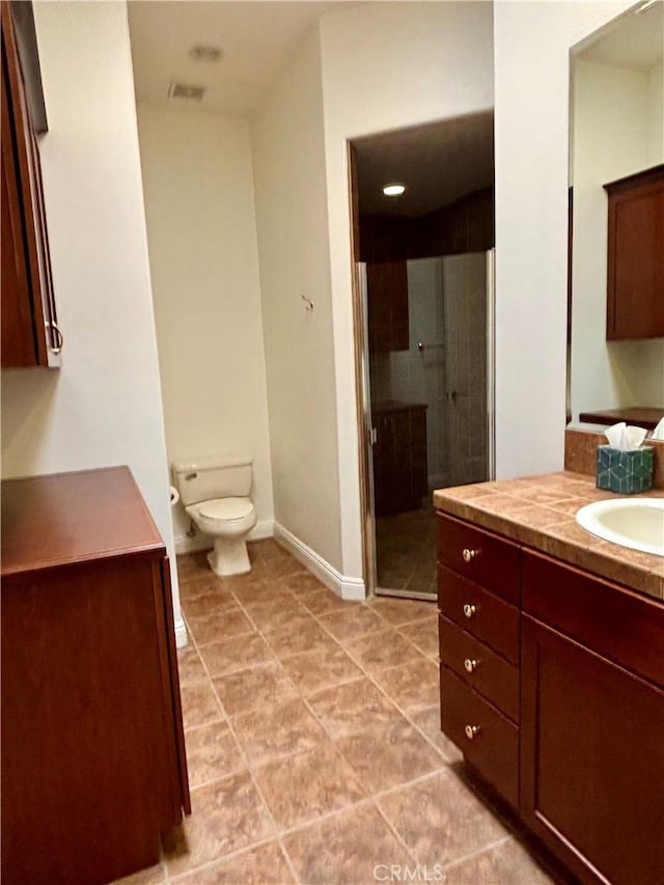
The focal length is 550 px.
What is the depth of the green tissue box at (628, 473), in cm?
155.4
